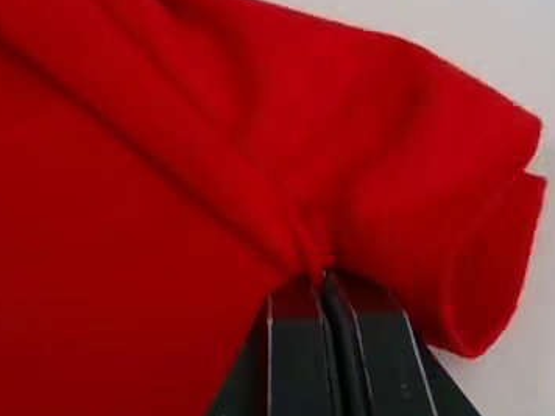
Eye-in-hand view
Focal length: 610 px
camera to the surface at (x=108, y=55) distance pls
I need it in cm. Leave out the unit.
11.7

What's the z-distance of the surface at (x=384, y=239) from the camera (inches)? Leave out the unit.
3.6

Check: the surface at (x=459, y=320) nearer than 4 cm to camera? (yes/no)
No.

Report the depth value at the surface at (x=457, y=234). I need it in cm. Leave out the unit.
9.4

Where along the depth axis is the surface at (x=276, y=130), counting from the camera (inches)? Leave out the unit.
4.3

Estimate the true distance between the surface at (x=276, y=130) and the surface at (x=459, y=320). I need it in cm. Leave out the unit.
4.5

